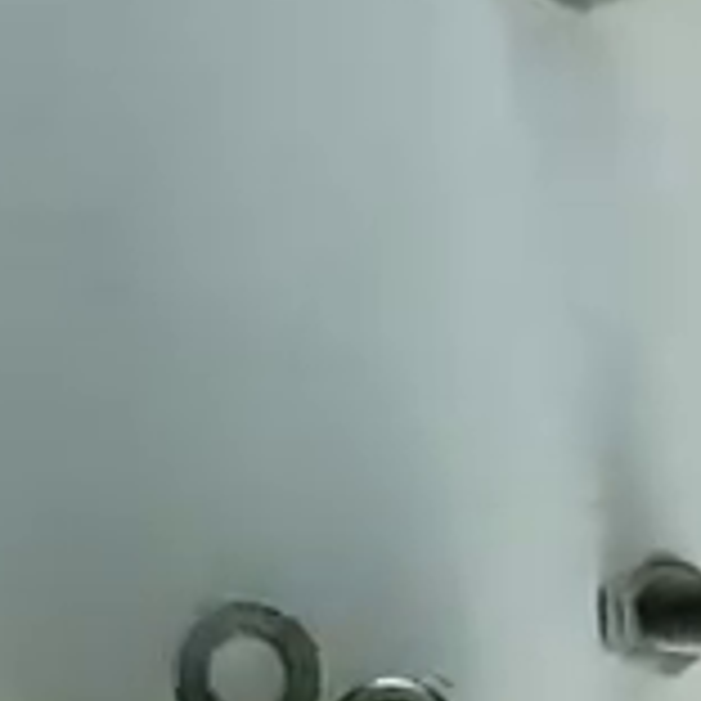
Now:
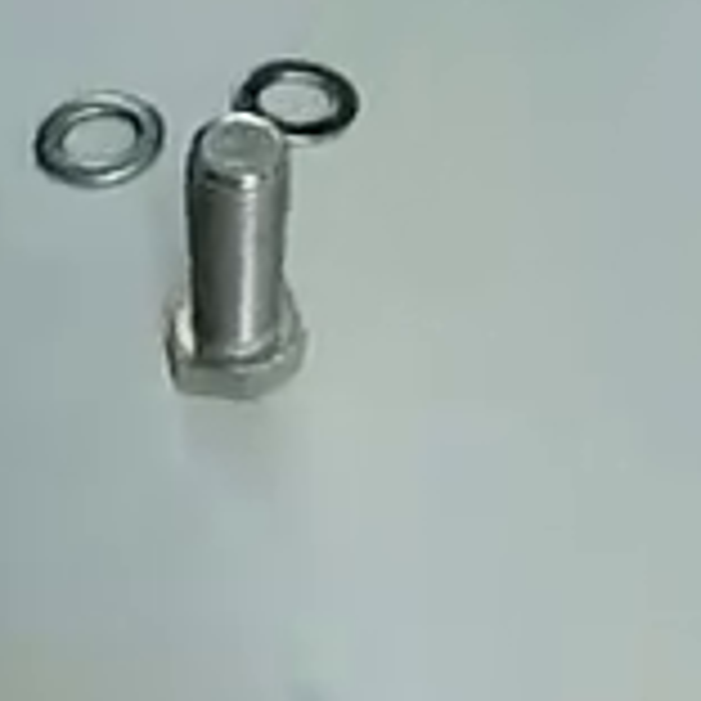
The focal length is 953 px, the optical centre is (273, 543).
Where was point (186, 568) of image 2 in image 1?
[477, 197]
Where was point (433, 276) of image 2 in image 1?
out of view
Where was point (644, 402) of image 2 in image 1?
out of view
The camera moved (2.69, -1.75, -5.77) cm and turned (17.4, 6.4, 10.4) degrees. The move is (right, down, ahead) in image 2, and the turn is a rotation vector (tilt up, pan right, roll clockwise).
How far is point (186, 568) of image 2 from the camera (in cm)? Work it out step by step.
In image 1: (477, 197)
Lens distortion: too large to triangulate
Depth by eye ≈ 20.1 cm
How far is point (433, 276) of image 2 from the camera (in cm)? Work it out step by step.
In image 1: out of view, so can't triangulate
Depth by eye ≈ 23.3 cm
